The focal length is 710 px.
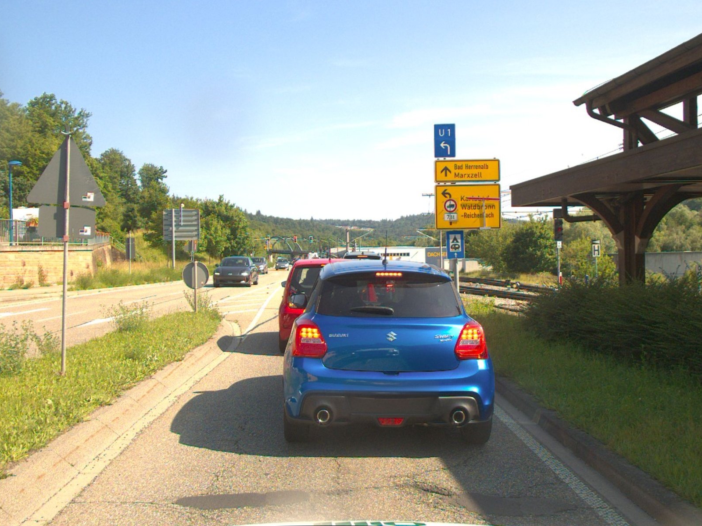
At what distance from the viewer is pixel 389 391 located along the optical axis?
548 centimetres

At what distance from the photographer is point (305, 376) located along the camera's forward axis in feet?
18.0

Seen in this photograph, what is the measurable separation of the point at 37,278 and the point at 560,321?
25.1m

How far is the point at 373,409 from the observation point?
5.41m

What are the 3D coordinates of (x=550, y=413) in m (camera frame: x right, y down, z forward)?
(1.86, 1.33, 6.67)

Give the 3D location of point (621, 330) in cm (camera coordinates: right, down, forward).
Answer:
(358, 85, 951)

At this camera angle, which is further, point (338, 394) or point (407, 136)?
point (407, 136)

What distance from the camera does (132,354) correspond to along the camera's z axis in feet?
29.5

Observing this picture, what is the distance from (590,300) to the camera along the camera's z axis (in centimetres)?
1090

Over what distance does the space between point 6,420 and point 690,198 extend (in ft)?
41.0

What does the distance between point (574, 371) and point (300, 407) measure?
13.4ft

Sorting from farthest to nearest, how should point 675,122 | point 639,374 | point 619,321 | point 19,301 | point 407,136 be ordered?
point 19,301 → point 407,136 → point 675,122 → point 619,321 → point 639,374

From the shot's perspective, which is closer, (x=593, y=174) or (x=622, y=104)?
(x=593, y=174)

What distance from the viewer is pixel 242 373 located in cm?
924

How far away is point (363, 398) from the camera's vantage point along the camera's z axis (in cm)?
543

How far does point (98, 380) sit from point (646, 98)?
33.4ft

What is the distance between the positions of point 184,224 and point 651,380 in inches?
2167

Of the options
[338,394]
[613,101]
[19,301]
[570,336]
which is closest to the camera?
[338,394]

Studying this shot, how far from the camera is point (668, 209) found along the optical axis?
13.5 meters

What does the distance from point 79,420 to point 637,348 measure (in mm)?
6541

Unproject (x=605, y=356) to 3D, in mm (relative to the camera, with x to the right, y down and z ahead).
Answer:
(3392, 1184, 9558)

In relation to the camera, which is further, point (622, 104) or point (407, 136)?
point (407, 136)

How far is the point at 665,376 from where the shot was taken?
8.23 metres
